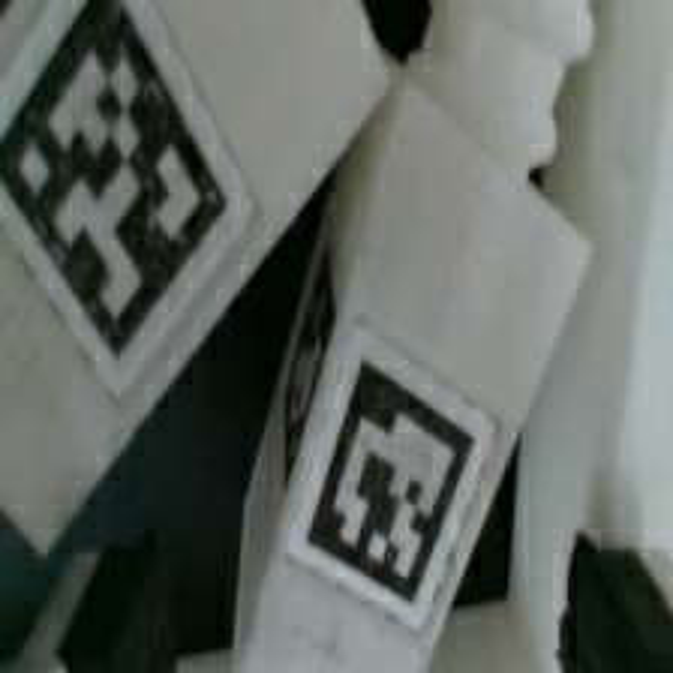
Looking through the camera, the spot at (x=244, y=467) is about 0.101 m away.
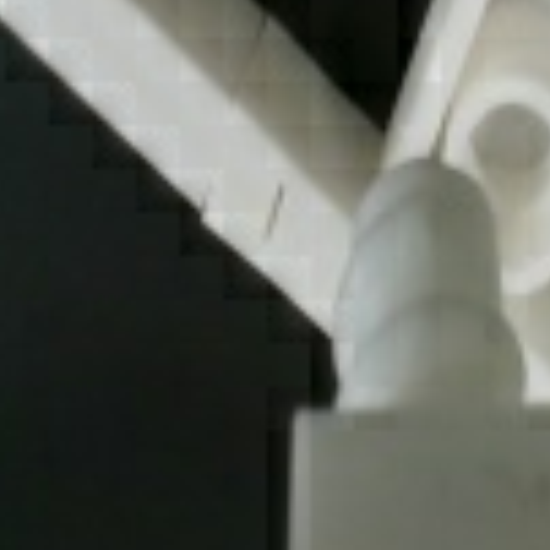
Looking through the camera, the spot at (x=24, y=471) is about 0.310 m away.
